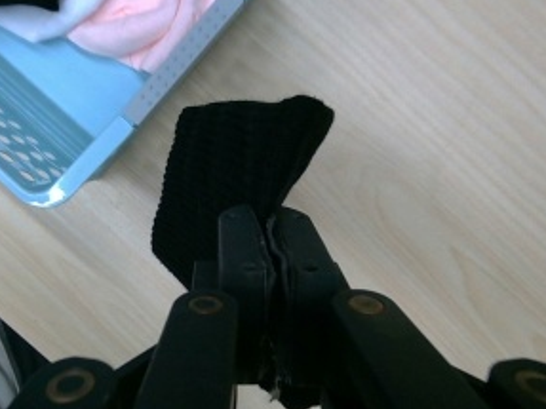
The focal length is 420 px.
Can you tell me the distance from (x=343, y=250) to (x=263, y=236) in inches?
7.79

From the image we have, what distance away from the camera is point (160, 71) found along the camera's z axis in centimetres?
19.3

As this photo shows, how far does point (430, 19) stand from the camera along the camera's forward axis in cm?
28.4

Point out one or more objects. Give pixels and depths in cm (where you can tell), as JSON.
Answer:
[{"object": "blue basket", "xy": [96, 143], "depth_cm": 19.5}, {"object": "black sock", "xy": [234, 179]}]

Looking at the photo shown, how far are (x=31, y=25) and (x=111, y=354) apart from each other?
233 mm

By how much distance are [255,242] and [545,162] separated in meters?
0.279

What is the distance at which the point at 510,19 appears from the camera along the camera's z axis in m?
0.288

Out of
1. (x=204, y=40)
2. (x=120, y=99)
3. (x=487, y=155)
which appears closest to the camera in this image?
(x=204, y=40)

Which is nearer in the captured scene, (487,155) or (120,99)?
(120,99)

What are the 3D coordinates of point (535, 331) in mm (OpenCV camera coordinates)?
(183, 90, 311)

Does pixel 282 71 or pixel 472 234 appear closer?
pixel 282 71

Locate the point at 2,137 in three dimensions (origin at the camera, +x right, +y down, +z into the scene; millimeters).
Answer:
(-154, -38, 219)

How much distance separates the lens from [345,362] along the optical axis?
0.067m

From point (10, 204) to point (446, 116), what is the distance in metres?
0.307

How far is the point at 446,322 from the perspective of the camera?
12.04 inches

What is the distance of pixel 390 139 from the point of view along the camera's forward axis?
29.0 centimetres

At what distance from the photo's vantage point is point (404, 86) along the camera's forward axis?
0.287m

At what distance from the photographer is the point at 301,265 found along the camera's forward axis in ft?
0.272
